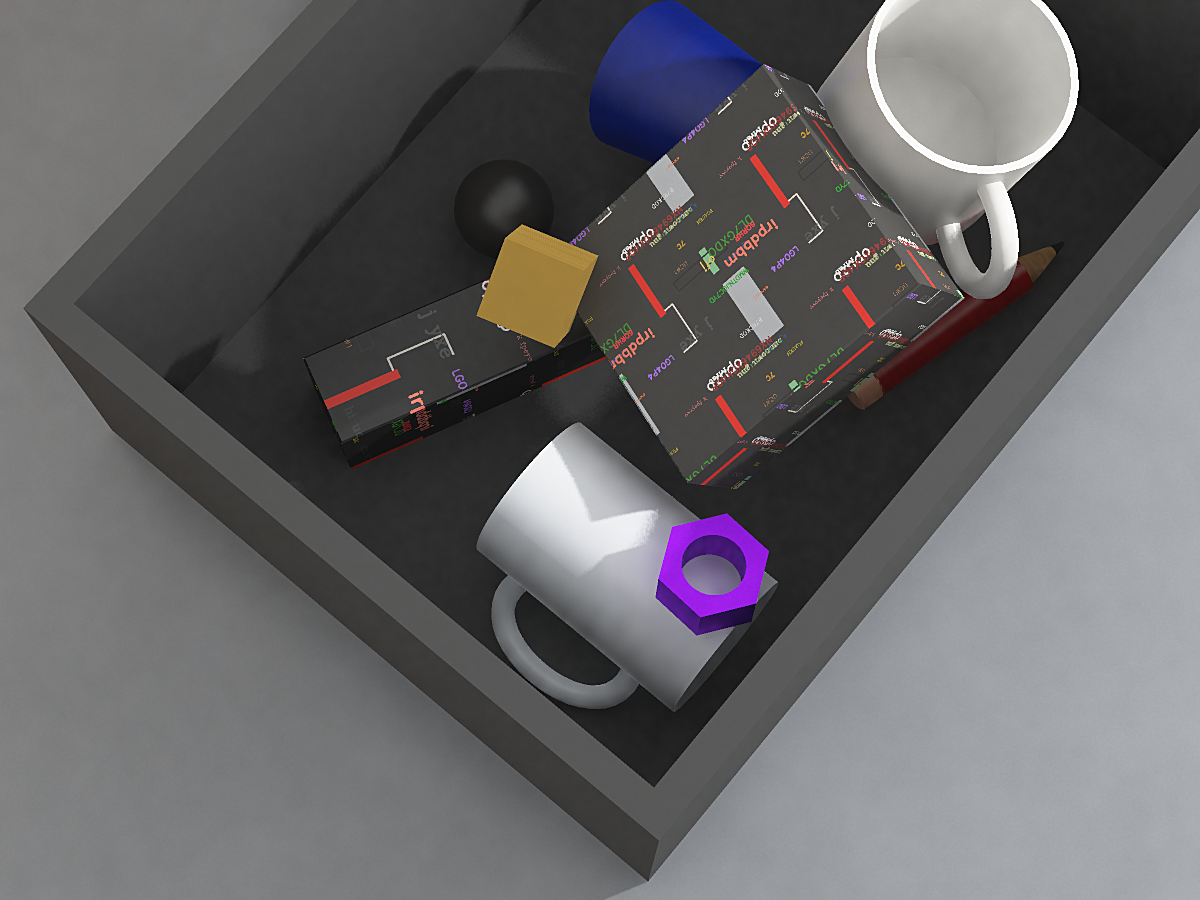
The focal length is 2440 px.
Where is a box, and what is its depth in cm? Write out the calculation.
Location: (754, 281)
Opposite edges: (623, 382), (869, 176)
Apparent span = √((869 - 623)² + (382 - 176)²) = 321 px
Actual span ≈ 12.4 cm
Distance = focal length × actual span / apparent span = 2440 × 12.4 / 321 = 94.3 cm
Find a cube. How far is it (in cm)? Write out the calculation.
Location: (537, 285)
Opposite edges: (517, 332), (555, 239)
Apparent span = √((555 - 517)² + (332 - 239)²) = 100 px
Actual span ≈ 4.1 cm
Distance = focal length × actual span / apparent span = 2440 × 4.1 / 100 = 100.0 cm
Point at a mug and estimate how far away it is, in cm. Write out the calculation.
Location: (959, 110)
Opposite edges: (887, 192), (1069, 43)
Apparent span = √((1069 - 887)² + (192 - 43)²) = 235 px
Actual span ≈ 8.9 cm
Distance = focal length × actual span / apparent span = 2440 × 8.9 / 235 = 92.4 cm
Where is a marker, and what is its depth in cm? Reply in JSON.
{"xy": [952, 328], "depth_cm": 104.6}
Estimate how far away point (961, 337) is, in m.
1.051
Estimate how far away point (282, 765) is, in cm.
101.7
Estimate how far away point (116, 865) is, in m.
1.006
